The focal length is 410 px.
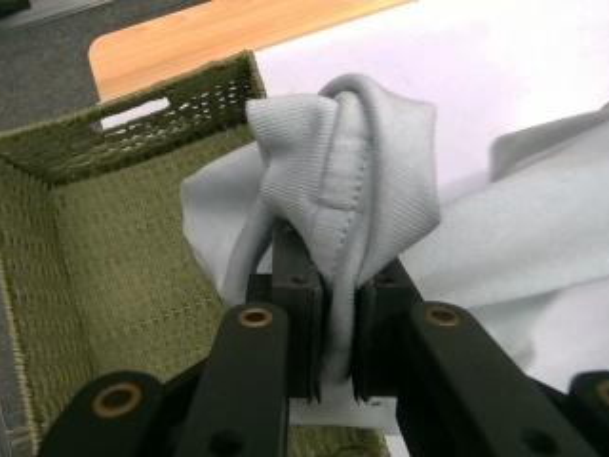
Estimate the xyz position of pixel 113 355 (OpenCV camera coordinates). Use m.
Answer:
(-0.202, 0.133, 0.422)

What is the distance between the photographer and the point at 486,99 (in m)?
0.488

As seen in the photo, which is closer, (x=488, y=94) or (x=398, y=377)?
(x=398, y=377)

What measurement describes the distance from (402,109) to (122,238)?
0.421 metres

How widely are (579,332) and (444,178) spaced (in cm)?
21.4

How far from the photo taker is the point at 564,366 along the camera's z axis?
0.445 m

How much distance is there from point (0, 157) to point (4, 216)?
0.062 meters

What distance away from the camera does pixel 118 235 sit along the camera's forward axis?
1.452ft

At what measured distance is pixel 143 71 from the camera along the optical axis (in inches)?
19.44

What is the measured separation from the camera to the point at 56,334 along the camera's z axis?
0.371 m

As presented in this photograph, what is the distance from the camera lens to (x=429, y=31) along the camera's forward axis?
1.635 ft

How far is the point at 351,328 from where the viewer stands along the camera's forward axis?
0.090m

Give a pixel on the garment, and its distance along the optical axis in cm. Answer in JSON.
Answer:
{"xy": [347, 191], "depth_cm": 8.6}

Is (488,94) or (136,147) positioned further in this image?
(488,94)

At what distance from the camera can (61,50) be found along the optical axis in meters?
1.192

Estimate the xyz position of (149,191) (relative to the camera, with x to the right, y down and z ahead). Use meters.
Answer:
(-0.173, -0.041, 0.451)

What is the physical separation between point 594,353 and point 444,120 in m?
0.294

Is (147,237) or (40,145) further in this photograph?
(147,237)
